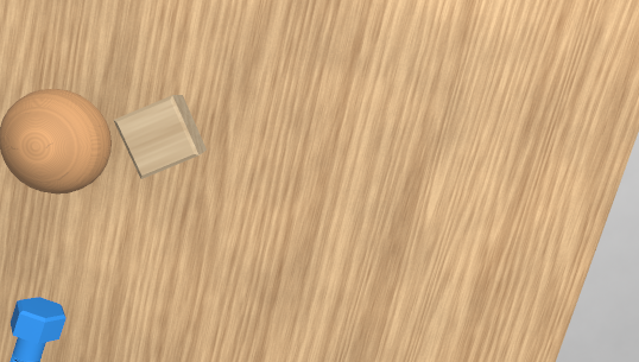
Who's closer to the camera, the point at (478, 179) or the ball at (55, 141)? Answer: Pretty sure it's the ball at (55, 141).
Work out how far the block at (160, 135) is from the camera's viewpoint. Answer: Depth: 8.7 in.
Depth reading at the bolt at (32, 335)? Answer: 9.3 in.
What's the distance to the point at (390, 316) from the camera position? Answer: I'd estimate 10.3 in.
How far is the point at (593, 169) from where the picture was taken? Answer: 10.1 in, roughly.
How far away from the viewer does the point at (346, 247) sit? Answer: It's roughly 10.1 in from the lens.
